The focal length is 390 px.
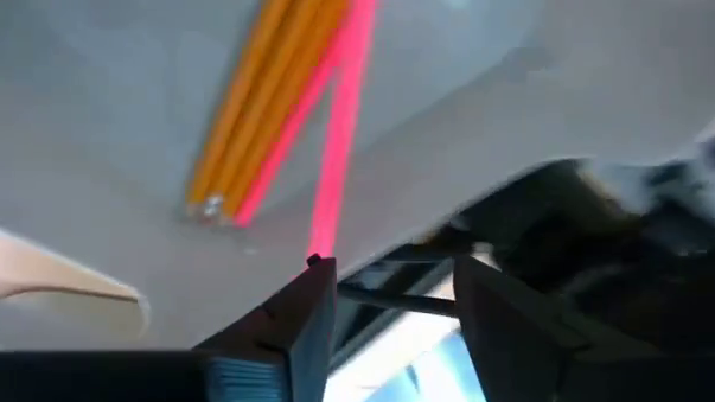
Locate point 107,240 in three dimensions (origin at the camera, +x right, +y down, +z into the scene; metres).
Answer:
(-0.118, 0.019, 0.180)

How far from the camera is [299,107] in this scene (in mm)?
162

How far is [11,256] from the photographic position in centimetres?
17.0

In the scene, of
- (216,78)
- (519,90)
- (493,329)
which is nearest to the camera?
(493,329)

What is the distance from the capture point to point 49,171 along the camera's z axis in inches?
5.85

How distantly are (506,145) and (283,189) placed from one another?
10.8 centimetres

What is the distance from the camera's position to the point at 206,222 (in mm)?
189

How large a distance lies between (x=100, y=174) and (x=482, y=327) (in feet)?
0.511

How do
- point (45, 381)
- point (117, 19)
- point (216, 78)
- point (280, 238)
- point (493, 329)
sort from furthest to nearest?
point (280, 238), point (216, 78), point (117, 19), point (493, 329), point (45, 381)

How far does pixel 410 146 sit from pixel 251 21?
92 mm

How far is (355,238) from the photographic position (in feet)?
0.668

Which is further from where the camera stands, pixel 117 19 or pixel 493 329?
pixel 117 19

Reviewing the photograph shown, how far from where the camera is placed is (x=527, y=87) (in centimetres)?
18.5

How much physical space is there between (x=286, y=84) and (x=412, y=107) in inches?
2.36

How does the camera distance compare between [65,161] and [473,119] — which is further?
[473,119]

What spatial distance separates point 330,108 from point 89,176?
0.336 feet

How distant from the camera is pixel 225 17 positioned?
0.130 metres

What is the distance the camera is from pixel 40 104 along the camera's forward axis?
0.433 ft

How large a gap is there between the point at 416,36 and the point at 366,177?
0.233ft

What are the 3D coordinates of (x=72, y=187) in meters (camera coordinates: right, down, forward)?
(-0.117, -0.005, 0.156)

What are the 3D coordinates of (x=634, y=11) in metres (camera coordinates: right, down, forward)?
(0.125, -0.086, 0.172)

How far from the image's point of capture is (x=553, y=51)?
17.9 cm

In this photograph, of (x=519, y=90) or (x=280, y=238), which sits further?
(x=280, y=238)
